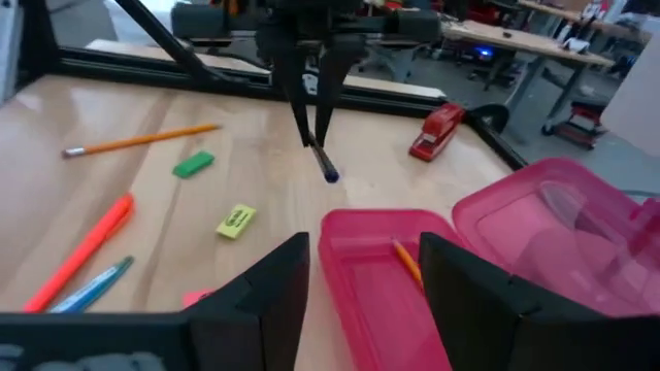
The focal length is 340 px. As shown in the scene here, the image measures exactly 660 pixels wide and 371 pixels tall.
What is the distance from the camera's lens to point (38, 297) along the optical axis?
0.760ft

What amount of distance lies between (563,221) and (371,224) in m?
0.195

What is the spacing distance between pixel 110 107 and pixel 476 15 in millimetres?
3415

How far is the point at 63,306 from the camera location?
0.755ft

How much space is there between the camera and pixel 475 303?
0.072 metres

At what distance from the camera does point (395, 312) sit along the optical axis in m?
0.285

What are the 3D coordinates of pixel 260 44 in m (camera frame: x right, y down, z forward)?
(-0.049, -0.097, 0.225)

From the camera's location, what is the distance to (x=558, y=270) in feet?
1.065

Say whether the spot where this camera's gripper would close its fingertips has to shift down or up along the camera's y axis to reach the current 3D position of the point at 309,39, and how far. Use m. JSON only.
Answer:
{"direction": "up", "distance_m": 0.125}

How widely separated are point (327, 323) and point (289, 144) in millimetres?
271

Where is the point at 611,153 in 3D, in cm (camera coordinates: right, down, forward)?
(257.4, -32.5, 305.7)

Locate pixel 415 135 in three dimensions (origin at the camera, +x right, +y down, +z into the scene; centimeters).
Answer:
(14.3, -9.1, 57.8)

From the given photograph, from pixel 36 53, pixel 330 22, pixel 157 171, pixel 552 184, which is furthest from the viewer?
pixel 36 53

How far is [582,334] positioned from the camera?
0.045 metres

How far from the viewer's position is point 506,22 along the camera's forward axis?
3.128m

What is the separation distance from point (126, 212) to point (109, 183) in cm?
5.5

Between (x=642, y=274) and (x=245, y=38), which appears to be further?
(x=642, y=274)

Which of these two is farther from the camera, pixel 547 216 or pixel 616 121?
pixel 547 216

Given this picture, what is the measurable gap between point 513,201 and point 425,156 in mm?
173

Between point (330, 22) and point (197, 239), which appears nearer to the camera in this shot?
point (330, 22)

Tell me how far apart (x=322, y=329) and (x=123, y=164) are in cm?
28.4

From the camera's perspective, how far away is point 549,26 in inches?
117.31

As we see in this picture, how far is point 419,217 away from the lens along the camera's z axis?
1.156ft

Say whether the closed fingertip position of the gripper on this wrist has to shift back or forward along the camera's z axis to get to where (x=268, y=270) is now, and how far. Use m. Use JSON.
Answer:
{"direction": "back", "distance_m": 0.033}

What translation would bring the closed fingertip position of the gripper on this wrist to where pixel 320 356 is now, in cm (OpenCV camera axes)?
(-1.9, 10.5, 13.6)

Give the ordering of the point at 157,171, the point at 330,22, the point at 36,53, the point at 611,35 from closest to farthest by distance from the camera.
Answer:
the point at 330,22, the point at 157,171, the point at 36,53, the point at 611,35

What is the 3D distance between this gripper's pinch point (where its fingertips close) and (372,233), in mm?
239
